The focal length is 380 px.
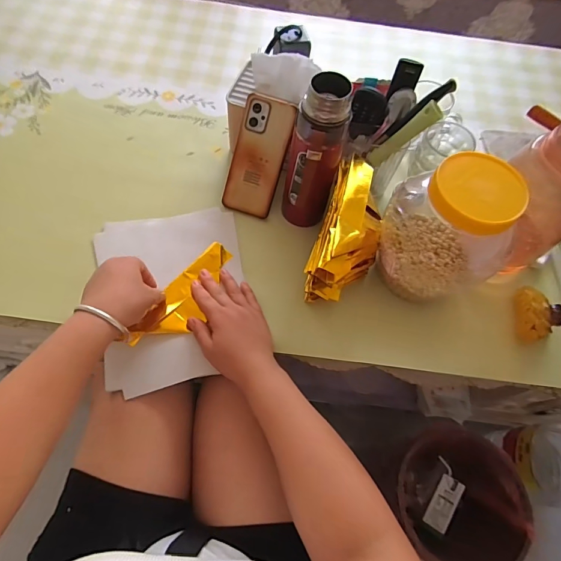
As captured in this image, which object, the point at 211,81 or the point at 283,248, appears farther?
the point at 211,81

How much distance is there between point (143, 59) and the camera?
0.740 meters

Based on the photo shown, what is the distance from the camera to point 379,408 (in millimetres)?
845

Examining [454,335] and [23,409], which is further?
[454,335]

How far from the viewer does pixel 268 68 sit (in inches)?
22.46

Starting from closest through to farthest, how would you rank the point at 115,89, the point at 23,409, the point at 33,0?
the point at 23,409
the point at 115,89
the point at 33,0

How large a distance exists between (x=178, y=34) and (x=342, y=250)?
63.1 centimetres

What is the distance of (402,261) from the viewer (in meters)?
0.516

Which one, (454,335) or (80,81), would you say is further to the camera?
(80,81)

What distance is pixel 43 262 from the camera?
55.0 cm

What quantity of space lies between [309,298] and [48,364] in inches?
12.28

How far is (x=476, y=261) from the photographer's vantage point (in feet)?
1.743

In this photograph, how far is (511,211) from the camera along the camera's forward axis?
38.9 cm

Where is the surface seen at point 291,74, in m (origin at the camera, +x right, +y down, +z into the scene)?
(0.016, -0.302, 0.564)

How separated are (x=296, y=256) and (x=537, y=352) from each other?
0.350m

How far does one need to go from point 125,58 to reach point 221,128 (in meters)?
0.262

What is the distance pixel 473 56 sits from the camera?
2.684 ft

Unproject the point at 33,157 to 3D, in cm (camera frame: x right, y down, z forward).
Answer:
(-39.2, -19.4, 59.3)

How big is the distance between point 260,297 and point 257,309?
1.79 inches

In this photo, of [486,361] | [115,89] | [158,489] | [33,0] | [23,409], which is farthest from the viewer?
[33,0]

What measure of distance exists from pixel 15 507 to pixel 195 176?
0.496 m

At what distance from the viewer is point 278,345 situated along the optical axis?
1.743ft

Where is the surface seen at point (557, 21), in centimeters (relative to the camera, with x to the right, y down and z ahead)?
(85.0, -79.3, 120.7)
